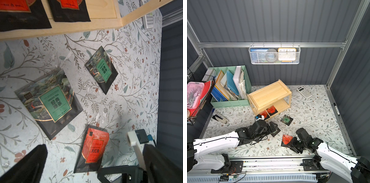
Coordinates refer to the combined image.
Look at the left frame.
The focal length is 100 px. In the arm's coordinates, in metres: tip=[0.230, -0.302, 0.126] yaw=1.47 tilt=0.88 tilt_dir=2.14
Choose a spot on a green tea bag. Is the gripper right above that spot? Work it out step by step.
Green tea bag: at (50, 101)
Where the gripper would land: (49, 124)
Offset right in the image ≈ -0.001 m
Offset up in the image ≈ 0.038 m
Image right, in the arm's axes = (cos(yaw), sin(yaw)) = (cos(1.47), sin(1.47)) = (0.101, 0.995)
Image up, in the arm's axes = (-sin(yaw), cos(yaw)) = (-0.995, 0.101)
Move = offset right × image right + offset up × image up = -0.001 × (0.101, 0.995) + 0.038 × (-0.995, 0.101) = (-0.038, 0.003) m
New position = tip + move = (0.230, -0.302) + (-0.038, 0.003) = (0.192, -0.299) m
Length of the move = √((-0.038)² + 0.003²) = 0.038 m
Lined up (within 0.02 m)? 0.038 ≥ 0.02, so no
